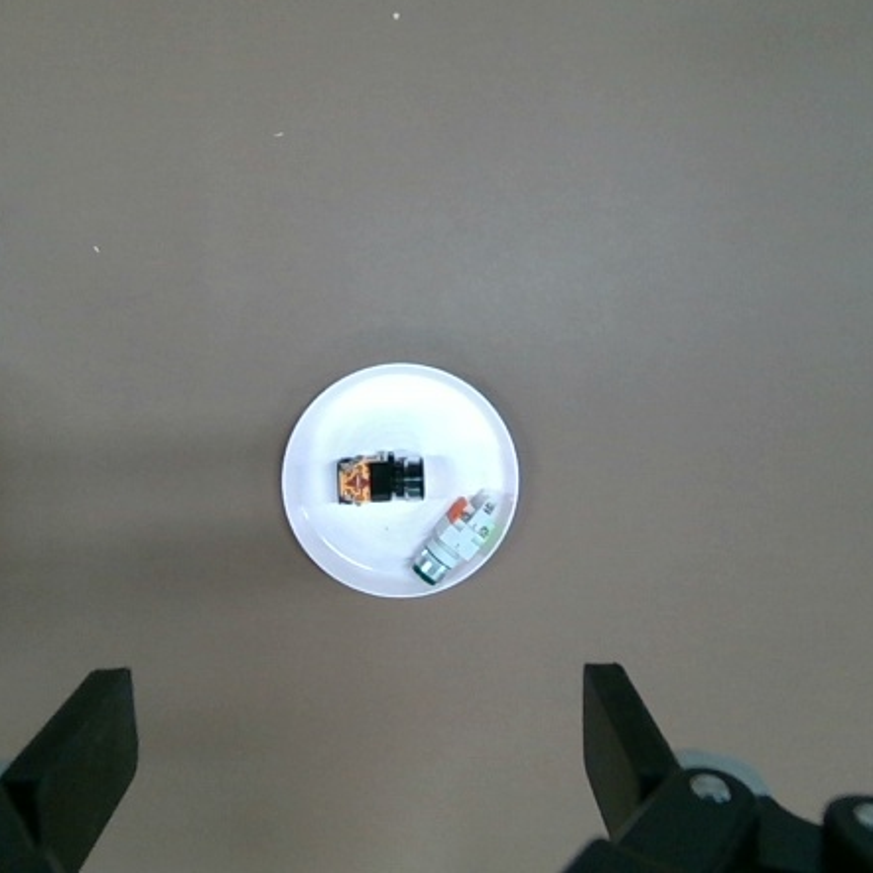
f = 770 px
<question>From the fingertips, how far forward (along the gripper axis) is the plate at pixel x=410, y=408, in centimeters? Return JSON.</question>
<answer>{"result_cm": 44.6}</answer>
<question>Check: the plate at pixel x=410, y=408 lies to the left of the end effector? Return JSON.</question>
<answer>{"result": false}</answer>
